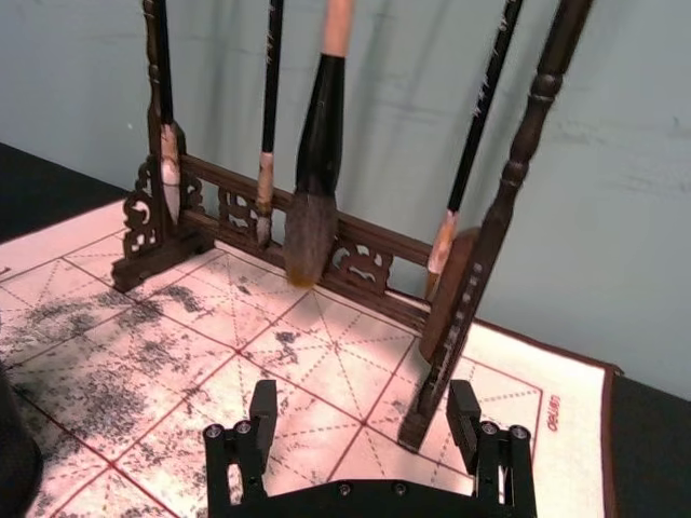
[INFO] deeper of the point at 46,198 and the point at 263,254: the point at 46,198
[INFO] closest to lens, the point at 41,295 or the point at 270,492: the point at 270,492
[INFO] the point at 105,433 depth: 235 mm
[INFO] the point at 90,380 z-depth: 263 mm
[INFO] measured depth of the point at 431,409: 251 mm
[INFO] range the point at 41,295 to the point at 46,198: 184 mm
